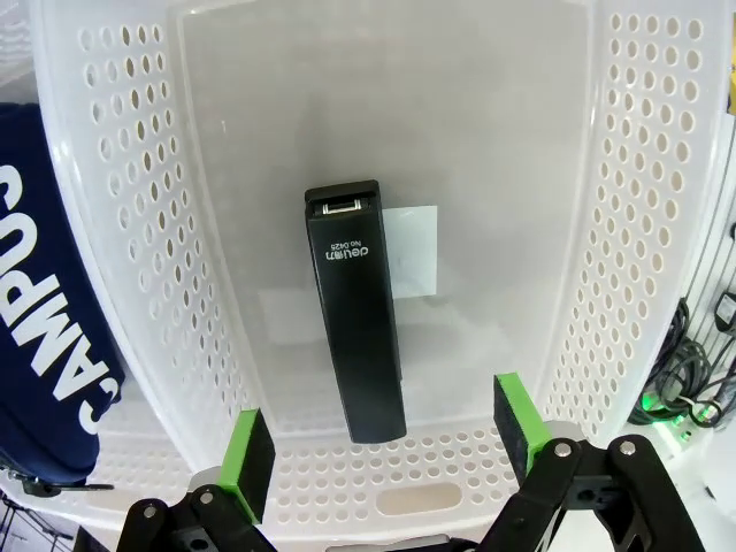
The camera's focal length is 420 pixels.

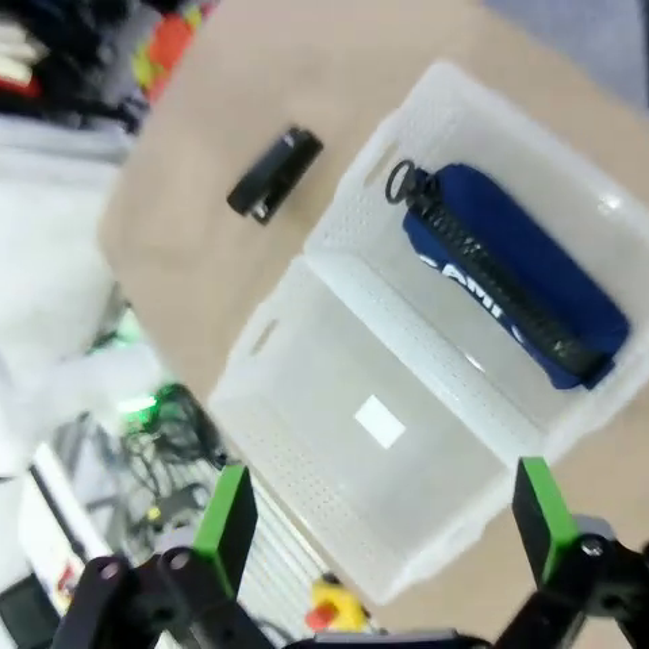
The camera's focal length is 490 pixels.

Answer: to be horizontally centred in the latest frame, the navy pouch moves left.
